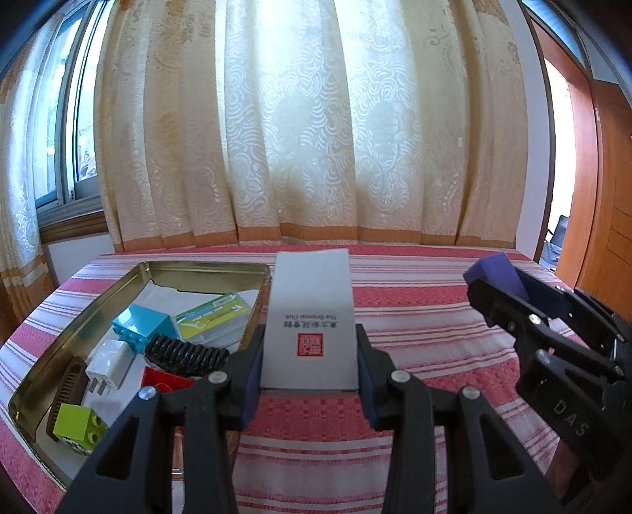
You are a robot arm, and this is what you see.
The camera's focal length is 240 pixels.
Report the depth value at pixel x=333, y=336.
101 mm

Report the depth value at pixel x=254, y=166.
397 mm

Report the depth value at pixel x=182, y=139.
357 mm

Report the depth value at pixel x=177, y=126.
356 mm

